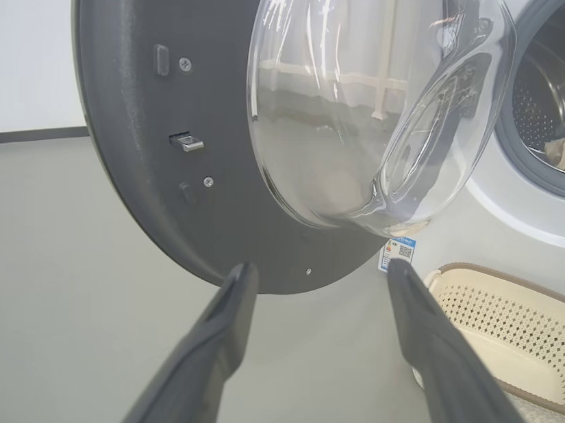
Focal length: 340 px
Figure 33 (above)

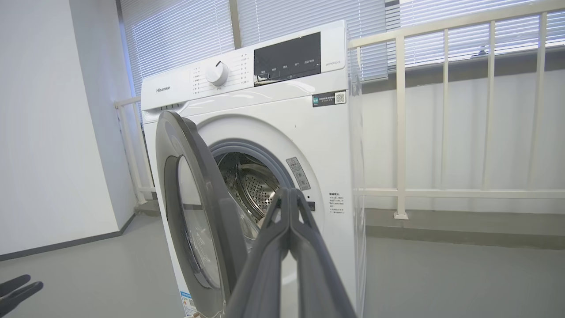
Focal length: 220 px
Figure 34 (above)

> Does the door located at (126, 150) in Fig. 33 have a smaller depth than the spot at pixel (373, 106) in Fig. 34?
Yes
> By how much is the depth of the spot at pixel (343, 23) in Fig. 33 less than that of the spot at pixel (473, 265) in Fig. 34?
60.3 cm
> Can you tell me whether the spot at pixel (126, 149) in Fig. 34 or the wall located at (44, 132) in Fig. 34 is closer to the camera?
The wall located at (44, 132) in Fig. 34
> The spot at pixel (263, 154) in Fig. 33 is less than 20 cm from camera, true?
No
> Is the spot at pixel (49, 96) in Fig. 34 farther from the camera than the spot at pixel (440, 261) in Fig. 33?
Yes
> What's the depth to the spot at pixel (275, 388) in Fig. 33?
53.4 cm
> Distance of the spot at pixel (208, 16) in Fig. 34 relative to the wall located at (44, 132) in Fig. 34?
125.0 cm
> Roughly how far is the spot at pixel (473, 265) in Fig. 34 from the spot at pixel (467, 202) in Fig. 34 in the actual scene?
37.2 cm
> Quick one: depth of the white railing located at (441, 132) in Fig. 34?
102.7 cm
